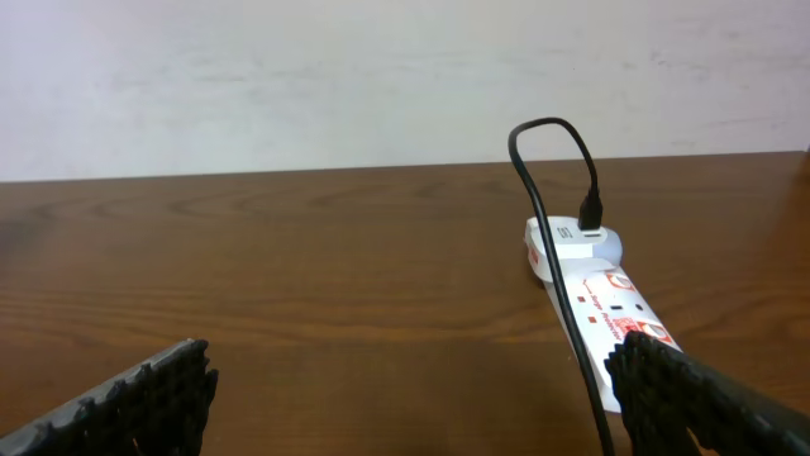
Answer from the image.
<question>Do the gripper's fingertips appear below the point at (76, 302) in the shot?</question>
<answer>Yes.</answer>
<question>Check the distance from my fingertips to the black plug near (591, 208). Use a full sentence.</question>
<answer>The straight-line distance between the gripper tips and the black plug near (591, 208) is 28.4 cm.</answer>
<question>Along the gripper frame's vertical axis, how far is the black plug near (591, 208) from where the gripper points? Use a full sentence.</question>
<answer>The up/down offset of the black plug near (591, 208) from the tool axis, in gripper coordinates, is 5.2 cm down.</answer>
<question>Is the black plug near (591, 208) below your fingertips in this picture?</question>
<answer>No.</answer>
